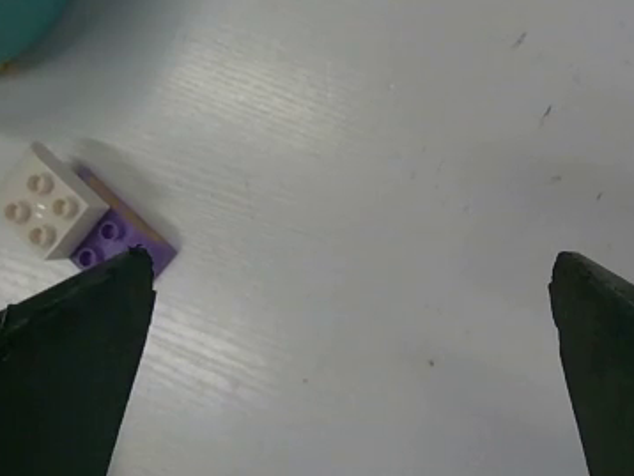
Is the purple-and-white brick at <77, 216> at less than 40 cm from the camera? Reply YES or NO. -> YES
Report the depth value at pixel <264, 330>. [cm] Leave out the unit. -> 33.2
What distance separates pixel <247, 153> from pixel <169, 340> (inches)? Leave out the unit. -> 3.8
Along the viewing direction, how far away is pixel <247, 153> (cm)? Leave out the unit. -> 33.3
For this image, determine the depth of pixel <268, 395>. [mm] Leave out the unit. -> 332
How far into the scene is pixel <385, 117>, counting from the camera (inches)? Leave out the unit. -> 12.6
